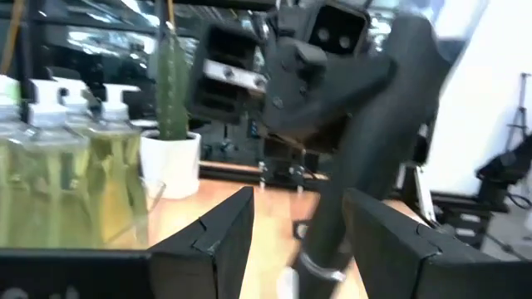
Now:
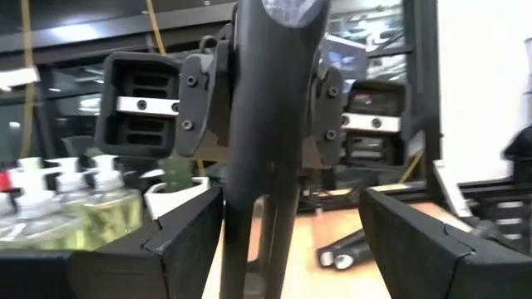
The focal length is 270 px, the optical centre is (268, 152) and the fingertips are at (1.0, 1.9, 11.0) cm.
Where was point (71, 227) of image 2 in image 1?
[78, 145]
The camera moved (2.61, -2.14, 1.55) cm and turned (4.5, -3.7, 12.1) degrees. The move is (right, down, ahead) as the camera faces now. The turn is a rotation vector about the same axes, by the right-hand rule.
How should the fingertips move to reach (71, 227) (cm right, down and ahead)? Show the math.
Match in image 1: (78, 145)
Lens distortion: small
With the camera's turn undone = (78, 145) rotated by (-4.5, 3.7, -12.1) degrees = (107, 203)
Disparity in x = 107 - 71 = 36 px
Pixels from centre = 107 - 268 = -161 px
Depth = (focal length * move right - pixels from centre * move ahead) / disparity = (270 * 2.61 - (-161) * 1.55) / 36 = (704.7 - (-249.55)) / 36 = 954.25 / 36 = 26.5 cm
Right of the camera ~ -19.7 cm
Down from the camera ~ 7.6 cm
From the fingertips = (right, down, depth) - fingertips = (-19.7, 7.6, 26.5) - (1.0, 1.9, 11.0) = (-20.7, 5.7, 15.5) cm
If I closed now, would that point be between the fingertips? no
